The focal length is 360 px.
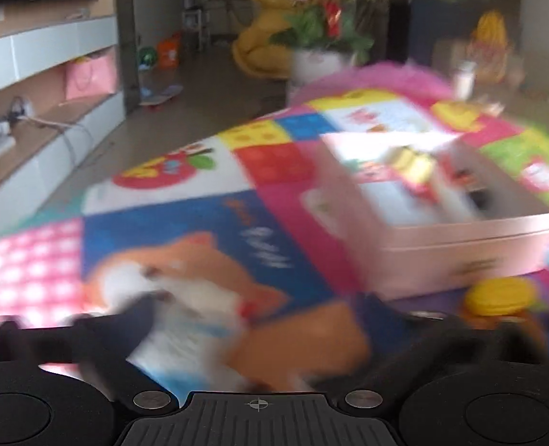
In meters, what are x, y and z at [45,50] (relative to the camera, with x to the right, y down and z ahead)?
(-1.023, -0.773, 1.237)

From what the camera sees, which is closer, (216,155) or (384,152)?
(384,152)

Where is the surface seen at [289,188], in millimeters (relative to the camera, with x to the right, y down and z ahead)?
(17, -41, 426)

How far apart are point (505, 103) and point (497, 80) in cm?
44.3

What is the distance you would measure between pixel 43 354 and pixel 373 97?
2.388 ft

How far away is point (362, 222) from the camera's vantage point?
28.1cm

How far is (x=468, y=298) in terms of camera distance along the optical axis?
26.7 centimetres

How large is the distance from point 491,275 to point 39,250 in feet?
1.398

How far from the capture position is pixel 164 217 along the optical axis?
36.3 centimetres

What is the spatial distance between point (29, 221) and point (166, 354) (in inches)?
10.26

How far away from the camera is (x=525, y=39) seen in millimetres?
1904

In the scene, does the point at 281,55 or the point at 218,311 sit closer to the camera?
the point at 218,311

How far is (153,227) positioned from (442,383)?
326mm

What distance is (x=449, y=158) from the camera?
0.415 meters

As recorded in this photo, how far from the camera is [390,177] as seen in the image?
387 millimetres

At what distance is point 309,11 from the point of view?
1164mm

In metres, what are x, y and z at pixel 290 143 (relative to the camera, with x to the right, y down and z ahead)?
(0.023, -0.116, 0.520)

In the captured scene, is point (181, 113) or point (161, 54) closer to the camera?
point (181, 113)

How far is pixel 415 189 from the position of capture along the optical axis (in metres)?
0.394

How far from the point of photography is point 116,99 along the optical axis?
2091mm

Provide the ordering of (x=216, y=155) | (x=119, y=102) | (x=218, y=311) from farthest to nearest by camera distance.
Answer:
(x=119, y=102) → (x=216, y=155) → (x=218, y=311)

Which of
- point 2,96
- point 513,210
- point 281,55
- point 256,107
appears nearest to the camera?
point 513,210

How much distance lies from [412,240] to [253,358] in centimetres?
13.7
